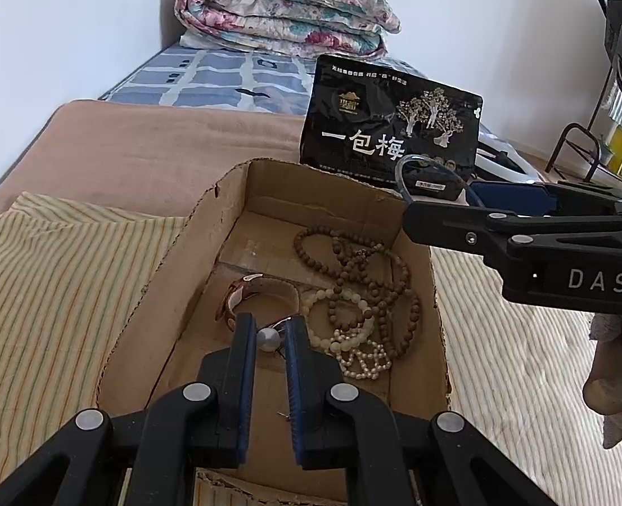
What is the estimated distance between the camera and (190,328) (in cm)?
23.3

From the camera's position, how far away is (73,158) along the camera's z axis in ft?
1.146

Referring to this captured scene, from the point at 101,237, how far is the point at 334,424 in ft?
0.925

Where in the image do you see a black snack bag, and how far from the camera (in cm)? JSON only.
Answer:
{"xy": [391, 124], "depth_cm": 41.2}

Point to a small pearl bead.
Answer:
[268,339]

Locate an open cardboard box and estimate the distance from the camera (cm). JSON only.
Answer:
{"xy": [418, 271], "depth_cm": 26.5}

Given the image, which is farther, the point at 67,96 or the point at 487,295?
the point at 67,96

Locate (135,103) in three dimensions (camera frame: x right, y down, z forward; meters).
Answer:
(-0.317, -0.275, 0.538)

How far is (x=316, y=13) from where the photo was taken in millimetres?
923

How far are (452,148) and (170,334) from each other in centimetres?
40.2

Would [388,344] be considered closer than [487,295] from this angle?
Yes

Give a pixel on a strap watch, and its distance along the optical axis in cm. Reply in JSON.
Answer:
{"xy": [250, 292], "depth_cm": 26.5}

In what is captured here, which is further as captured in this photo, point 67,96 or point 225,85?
point 225,85

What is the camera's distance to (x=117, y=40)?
573mm

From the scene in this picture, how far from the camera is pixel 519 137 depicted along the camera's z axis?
1845 mm

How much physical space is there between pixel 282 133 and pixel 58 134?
1.107 feet

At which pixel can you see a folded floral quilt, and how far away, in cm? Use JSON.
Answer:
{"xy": [284, 11], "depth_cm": 90.9}

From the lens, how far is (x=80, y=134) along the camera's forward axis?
39.0 centimetres

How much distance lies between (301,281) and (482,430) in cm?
19.6

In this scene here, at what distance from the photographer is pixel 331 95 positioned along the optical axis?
0.387 meters

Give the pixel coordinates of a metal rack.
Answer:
(595, 139)

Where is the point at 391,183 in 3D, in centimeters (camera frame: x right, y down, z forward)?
(10.7, -9.0, 44.3)

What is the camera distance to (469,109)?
0.406 m
